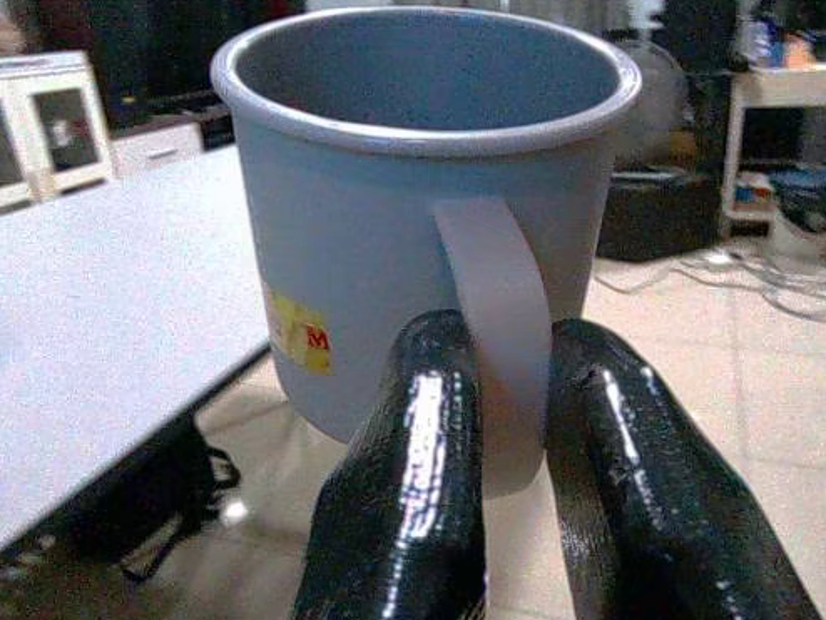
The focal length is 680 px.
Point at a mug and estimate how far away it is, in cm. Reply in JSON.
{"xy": [427, 146], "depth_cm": 9.9}
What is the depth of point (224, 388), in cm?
48.1
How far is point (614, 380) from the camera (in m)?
0.075
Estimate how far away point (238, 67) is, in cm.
12.5
